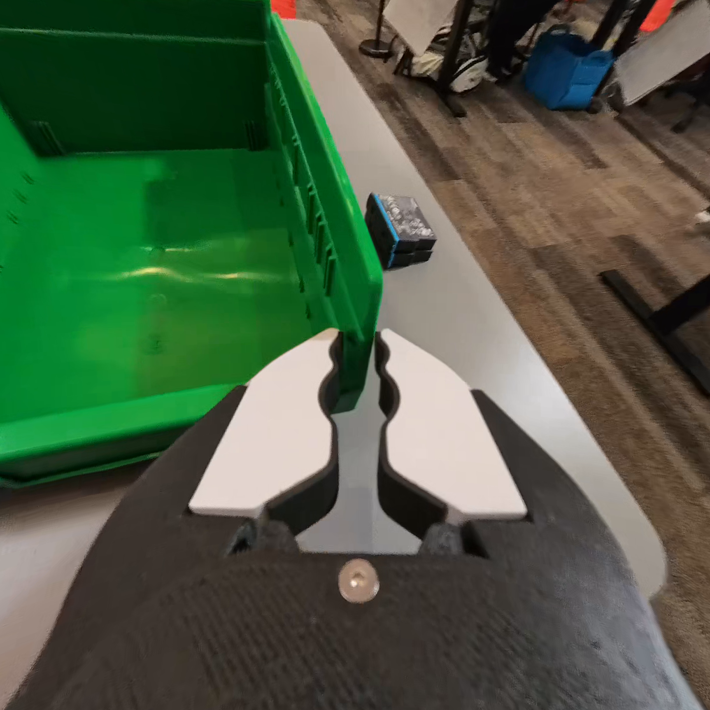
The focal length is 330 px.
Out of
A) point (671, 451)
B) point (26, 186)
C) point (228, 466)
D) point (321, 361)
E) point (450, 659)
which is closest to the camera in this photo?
point (450, 659)

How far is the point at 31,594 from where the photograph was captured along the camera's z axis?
13.8 centimetres

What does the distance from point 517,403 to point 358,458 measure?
10.8cm

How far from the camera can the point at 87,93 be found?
0.822 ft

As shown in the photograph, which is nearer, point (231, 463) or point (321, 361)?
point (231, 463)

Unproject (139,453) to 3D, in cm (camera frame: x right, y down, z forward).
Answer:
(-9.3, 4.2, 14.5)

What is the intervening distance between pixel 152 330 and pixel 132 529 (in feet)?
0.565

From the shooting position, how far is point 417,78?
214.3 cm

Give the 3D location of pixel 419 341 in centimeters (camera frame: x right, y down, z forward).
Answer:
(4.4, -0.9, 22.4)

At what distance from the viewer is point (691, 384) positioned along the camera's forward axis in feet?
3.646

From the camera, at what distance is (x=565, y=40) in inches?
81.45

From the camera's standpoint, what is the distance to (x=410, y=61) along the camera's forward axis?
208.1cm

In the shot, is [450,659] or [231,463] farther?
[231,463]

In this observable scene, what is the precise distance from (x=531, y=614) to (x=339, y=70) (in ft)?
1.828

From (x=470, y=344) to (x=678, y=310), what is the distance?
137.5cm

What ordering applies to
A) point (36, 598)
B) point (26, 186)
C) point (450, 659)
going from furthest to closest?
point (26, 186) → point (36, 598) → point (450, 659)

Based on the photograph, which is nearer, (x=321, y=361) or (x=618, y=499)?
(x=321, y=361)

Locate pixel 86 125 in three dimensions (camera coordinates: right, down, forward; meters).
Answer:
(-0.213, -0.182, 0.266)

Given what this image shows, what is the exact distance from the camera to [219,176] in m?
0.283

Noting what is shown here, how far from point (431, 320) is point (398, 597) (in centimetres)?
20.1

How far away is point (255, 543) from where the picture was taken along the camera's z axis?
0.211 ft

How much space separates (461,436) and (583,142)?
2631mm

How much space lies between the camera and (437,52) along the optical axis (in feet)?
6.713
